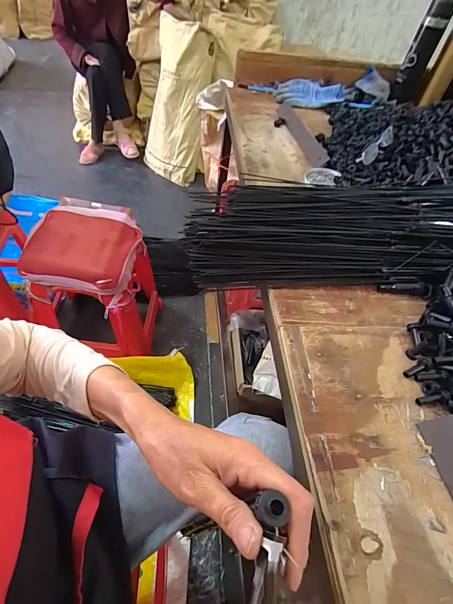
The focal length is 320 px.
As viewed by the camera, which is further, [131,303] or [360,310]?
[131,303]

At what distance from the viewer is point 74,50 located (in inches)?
71.79

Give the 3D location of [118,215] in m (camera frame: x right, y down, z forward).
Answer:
(-0.338, -0.251, 1.005)

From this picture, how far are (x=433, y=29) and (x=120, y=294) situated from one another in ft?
3.43

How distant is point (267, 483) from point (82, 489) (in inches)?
11.80

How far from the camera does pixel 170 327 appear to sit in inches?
53.05

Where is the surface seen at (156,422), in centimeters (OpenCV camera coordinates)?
(-5.5, 9.5, 23.4)

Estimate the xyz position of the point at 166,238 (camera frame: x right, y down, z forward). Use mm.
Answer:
(-300, -283, 1586)

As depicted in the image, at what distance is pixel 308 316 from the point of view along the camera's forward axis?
0.50 m

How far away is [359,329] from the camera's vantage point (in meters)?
0.50

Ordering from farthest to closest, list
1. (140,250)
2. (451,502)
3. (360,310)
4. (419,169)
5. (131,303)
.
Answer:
(140,250)
(131,303)
(419,169)
(360,310)
(451,502)

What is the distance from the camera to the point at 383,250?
21.74 inches

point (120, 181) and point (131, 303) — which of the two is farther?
point (120, 181)

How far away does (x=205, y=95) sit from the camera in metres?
1.23

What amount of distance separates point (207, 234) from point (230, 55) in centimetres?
173.6

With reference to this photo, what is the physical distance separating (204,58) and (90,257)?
140.2cm

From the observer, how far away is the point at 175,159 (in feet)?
6.19

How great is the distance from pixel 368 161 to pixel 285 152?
18.6 centimetres

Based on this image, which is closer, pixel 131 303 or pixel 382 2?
pixel 131 303

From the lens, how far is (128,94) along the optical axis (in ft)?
6.82

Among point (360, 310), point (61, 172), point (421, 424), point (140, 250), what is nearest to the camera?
point (421, 424)

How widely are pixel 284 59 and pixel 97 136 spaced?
1.50 metres

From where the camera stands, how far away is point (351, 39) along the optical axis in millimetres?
2357
